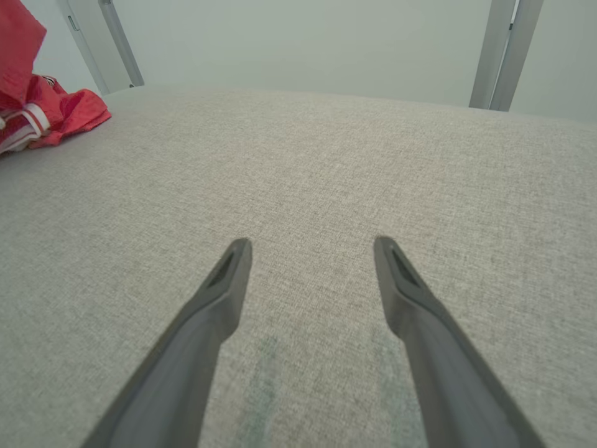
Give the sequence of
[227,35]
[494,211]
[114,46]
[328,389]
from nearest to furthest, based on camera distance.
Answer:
[328,389], [494,211], [227,35], [114,46]

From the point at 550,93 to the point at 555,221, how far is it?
0.512 metres

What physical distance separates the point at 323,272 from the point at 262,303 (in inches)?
1.33

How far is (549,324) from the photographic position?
12.5 cm

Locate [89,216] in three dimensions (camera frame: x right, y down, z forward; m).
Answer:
(-0.154, -0.005, 0.225)

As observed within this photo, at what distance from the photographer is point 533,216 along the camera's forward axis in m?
0.170

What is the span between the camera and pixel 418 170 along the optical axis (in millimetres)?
213

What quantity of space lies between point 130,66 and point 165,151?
0.931 meters

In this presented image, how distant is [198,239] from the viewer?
0.618 ft

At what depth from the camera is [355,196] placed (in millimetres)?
198

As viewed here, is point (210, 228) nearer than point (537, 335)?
No

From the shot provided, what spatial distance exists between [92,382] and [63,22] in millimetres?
1051

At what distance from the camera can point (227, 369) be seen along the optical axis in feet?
0.428

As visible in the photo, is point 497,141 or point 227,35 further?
point 227,35

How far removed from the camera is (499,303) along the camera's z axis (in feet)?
0.439

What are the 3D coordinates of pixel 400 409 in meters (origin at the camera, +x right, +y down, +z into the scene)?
(0.037, 0.068, 0.111)

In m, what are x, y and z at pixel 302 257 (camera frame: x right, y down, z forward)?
(0.002, 0.018, 0.166)

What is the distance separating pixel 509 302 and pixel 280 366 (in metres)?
0.104

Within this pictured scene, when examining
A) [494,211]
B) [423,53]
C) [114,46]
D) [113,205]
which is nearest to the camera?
[494,211]

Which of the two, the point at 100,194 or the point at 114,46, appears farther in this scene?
the point at 114,46

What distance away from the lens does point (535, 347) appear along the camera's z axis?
0.119 meters

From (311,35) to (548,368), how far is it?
711 mm

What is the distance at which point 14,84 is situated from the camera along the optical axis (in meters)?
0.297
